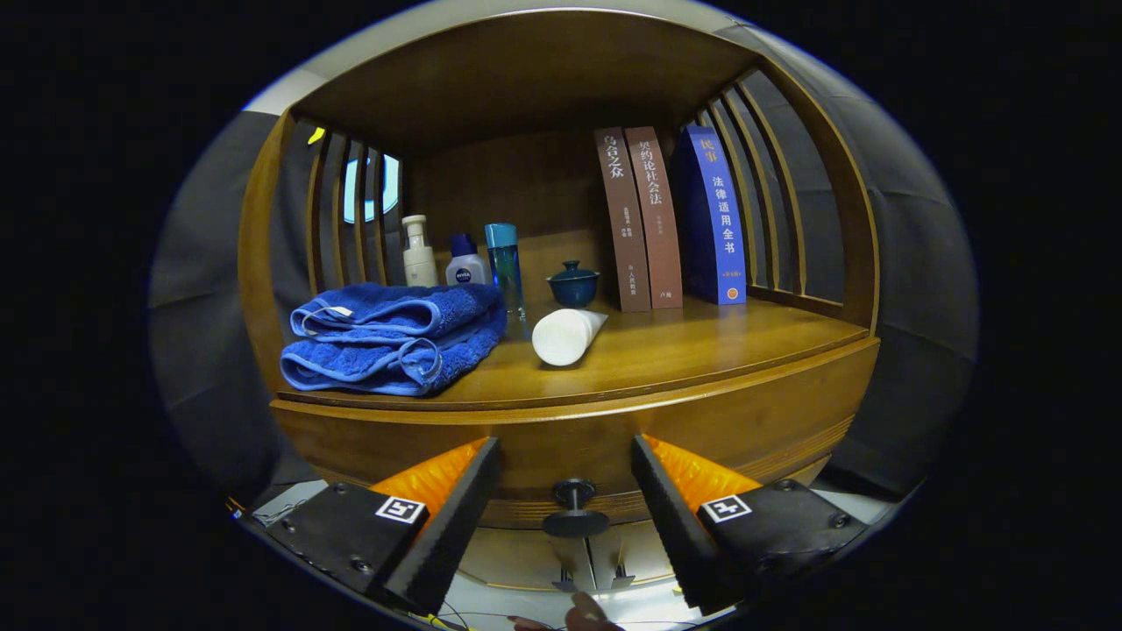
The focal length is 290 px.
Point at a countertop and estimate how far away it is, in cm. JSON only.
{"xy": [701, 345], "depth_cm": 19.1}
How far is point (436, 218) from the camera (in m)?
0.449
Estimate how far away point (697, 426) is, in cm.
13.4
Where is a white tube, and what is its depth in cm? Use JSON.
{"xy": [566, 335], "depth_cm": 18.8}
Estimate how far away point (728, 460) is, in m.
0.140
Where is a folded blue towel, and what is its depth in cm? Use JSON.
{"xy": [394, 337], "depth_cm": 18.1}
